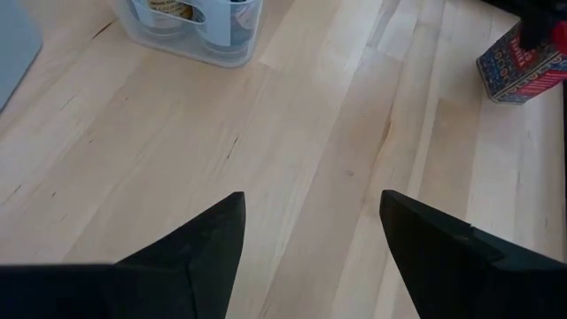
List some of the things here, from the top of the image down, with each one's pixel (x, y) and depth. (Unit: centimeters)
clear plastic bin: [221, 33], 25.1 cm
red and blue box: [510, 73], 29.8 cm

